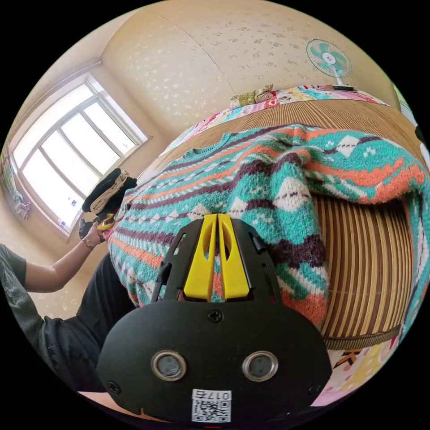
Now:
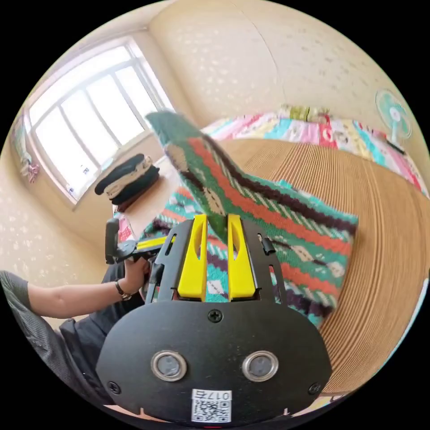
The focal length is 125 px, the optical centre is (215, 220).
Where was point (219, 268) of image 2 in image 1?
[163, 205]
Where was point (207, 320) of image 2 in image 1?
on the gripper
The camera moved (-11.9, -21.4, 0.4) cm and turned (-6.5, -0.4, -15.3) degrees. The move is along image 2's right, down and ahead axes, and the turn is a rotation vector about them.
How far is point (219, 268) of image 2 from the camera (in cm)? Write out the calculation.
In image 1: (163, 205)
Lens distortion: small
Without the rotation = (163, 205) rotated by (6.5, 0.4, 15.3) degrees = (170, 177)
Shift in y = 177 − 268 = -91 px
Pixels from centre = 177 − 220 = -43 px
Depth = (focal length × move down − pixels from centre × move ahead) / shift = (125 × (-21.4) − (-43) × 0.4) / (-91) = (-2675 − (-17.2)) / (-91) = -2657.8 / (-91) = 29.2 cm
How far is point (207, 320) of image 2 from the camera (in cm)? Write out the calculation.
In image 1: it moves with the camera, so can't triangulate
Estimated depth ≈ 4.2 cm
